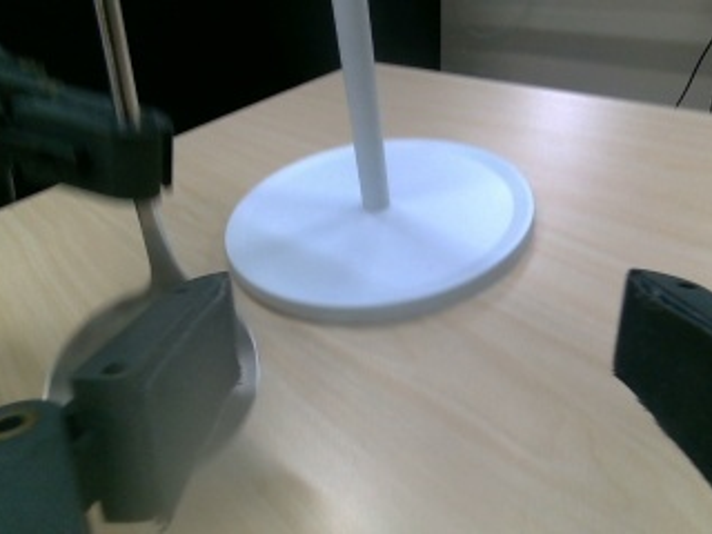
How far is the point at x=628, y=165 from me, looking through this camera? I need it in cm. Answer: That's 34.1 cm.
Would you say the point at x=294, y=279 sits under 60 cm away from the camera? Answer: Yes.
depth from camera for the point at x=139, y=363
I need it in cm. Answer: It's roughly 7.0 cm from the lens.
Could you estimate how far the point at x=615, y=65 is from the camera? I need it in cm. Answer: About 129.3 cm.
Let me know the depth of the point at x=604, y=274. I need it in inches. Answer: I'd say 10.1 in.
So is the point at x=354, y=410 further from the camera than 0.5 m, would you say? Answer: No.
